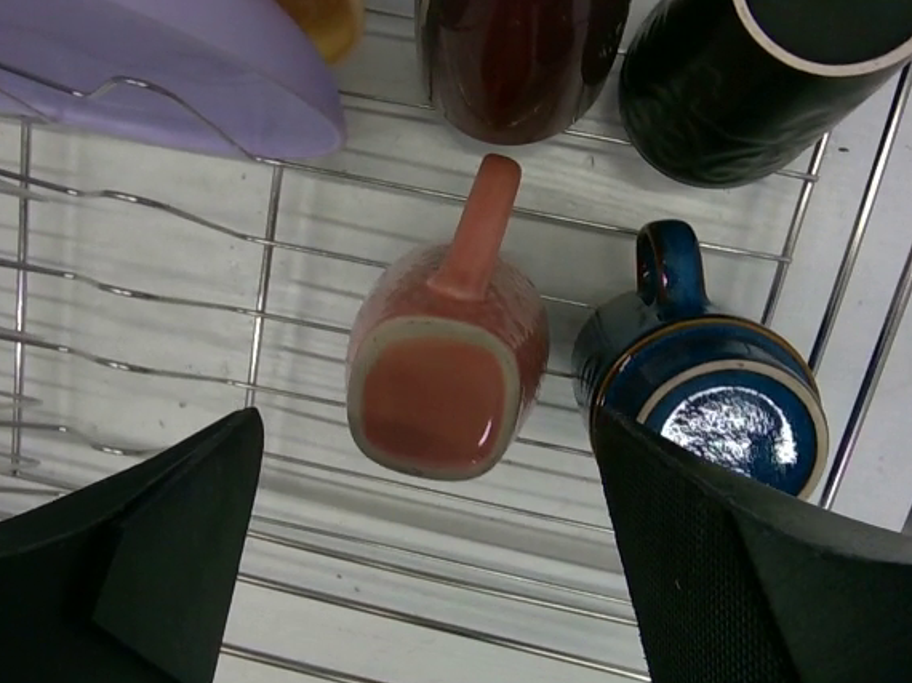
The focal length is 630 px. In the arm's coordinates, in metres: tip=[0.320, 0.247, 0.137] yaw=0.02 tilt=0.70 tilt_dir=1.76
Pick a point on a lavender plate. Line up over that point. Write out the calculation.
Lavender plate: pixel (56, 23)
Going straight down, the gripper lands at: (429, 399)
Offset right in the image ≈ -0.099 m
Offset up in the image ≈ 0.095 m
Image right, in the arm's axes = (cos(yaw), sin(yaw)) = (cos(0.02), sin(0.02)) = (1.000, 0.020)
Image up, in the arm's axes = (-sin(yaw), cos(yaw)) = (-0.020, 1.000)
Move = offset right × image right + offset up × image up = -0.099 × (1.000, 0.020) + 0.095 × (-0.020, 1.000) = (-0.101, 0.093) m
New position = tip + move = (0.320, 0.247) + (-0.101, 0.093) = (0.219, 0.340) m
Length of the move = √((-0.101)² + 0.093²) = 0.137 m
Lined up to begin with (within 0.02 m)? 0.137 ≥ 0.02, so no
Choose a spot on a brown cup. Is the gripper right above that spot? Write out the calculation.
Brown cup: pixel (447, 355)
Going straight down, the gripper lands at: (429, 399)
Offset right in the image ≈ 0.004 m
Offset up in the image ≈ 0.011 m
Image right, in the arm's axes = (cos(yaw), sin(yaw)) = (cos(0.02), sin(0.02)) = (1.000, 0.020)
Image up, in the arm's axes = (-sin(yaw), cos(yaw)) = (-0.020, 1.000)
Move = offset right × image right + offset up × image up = 0.004 × (1.000, 0.020) + 0.011 × (-0.020, 1.000) = (0.004, 0.011) m
New position = tip + move = (0.320, 0.247) + (0.004, 0.011) = (0.324, 0.258) m
Length of the move = √(0.004² + 0.011²) = 0.012 m
Lined up (within 0.02 m)? 0.012 < 0.02, so yes
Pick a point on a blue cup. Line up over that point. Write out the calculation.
Blue cup: pixel (708, 378)
Going straight down, the gripper lands at: (429, 399)
Offset right in the image ≈ 0.069 m
Offset up in the image ≈ 0.005 m
Image right, in the arm's axes = (cos(yaw), sin(yaw)) = (cos(0.02), sin(0.02)) = (1.000, 0.020)
Image up, in the arm's axes = (-sin(yaw), cos(yaw)) = (-0.020, 1.000)
Move = offset right × image right + offset up × image up = 0.069 × (1.000, 0.020) + 0.005 × (-0.020, 1.000) = (0.069, 0.006) m
New position = tip + move = (0.320, 0.247) + (0.069, 0.006) = (0.389, 0.253) m
Length of the move = √(0.069² + 0.006²) = 0.069 m
Lined up to begin with (within 0.02 m)? 0.069 ≥ 0.02, so no
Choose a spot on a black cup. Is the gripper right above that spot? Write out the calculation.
Black cup: pixel (778, 34)
Going straight down, the gripper lands at: (429, 399)
Offset right in the image ≈ 0.078 m
Offset up in the image ≈ 0.084 m
Image right, in the arm's axes = (cos(yaw), sin(yaw)) = (cos(0.02), sin(0.02)) = (1.000, 0.020)
Image up, in the arm's axes = (-sin(yaw), cos(yaw)) = (-0.020, 1.000)
Move = offset right × image right + offset up × image up = 0.078 × (1.000, 0.020) + 0.084 × (-0.020, 1.000) = (0.076, 0.086) m
New position = tip + move = (0.320, 0.247) + (0.076, 0.086) = (0.396, 0.333) m
Length of the move = √(0.076² + 0.086²) = 0.115 m
Lined up (within 0.02 m)? 0.115 ≥ 0.02, so no
